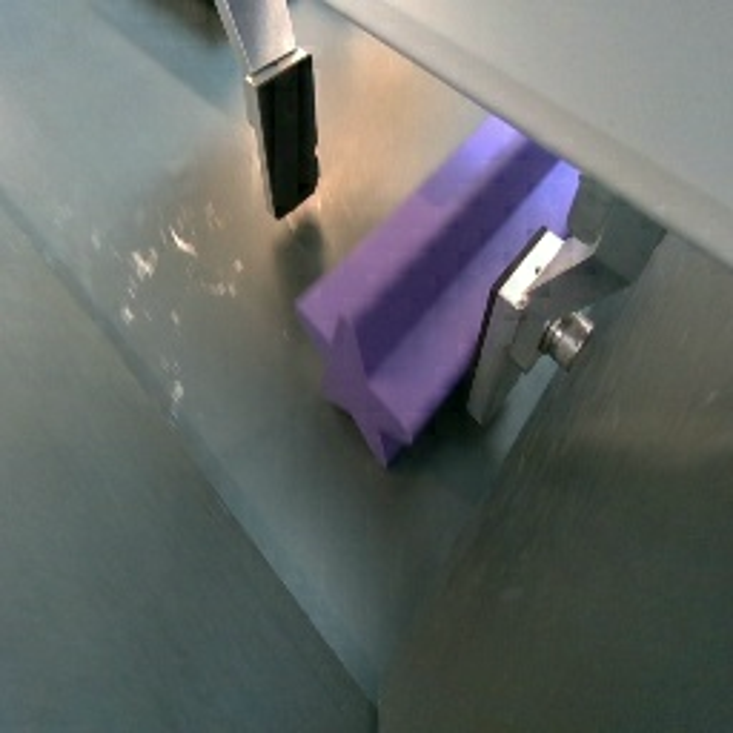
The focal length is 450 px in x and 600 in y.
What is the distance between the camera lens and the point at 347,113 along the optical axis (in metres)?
0.205

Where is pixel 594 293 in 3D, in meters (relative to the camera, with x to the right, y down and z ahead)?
(0.050, -0.012, 0.094)

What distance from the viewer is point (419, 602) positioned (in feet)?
0.380

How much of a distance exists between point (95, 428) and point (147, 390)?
3.3 centimetres

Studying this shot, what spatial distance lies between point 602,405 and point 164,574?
107 mm

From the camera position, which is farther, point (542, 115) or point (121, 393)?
point (121, 393)

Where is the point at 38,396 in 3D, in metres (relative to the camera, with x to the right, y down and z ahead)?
(-0.080, 0.006, 0.111)

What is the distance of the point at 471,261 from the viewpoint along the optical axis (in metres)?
0.132

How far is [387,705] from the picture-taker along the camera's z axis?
9.4 cm

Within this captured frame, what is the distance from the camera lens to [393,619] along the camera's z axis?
114mm

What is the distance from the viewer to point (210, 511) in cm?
11.2

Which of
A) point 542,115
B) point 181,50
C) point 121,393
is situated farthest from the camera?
point 181,50

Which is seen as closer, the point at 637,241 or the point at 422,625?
the point at 637,241

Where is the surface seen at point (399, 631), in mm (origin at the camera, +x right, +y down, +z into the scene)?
(10, 51, 113)

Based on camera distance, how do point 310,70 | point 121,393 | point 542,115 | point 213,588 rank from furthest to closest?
1. point 310,70
2. point 121,393
3. point 213,588
4. point 542,115

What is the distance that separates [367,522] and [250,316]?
6.9 centimetres

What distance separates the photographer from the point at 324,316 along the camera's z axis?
0.128 metres

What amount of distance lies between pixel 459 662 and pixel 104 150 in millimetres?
208

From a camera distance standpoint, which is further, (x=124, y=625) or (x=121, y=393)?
(x=121, y=393)

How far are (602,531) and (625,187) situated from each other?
2.00 inches

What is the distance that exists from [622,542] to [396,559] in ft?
0.185

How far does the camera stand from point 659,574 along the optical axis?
0.245ft

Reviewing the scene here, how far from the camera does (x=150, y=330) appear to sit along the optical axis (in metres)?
0.155
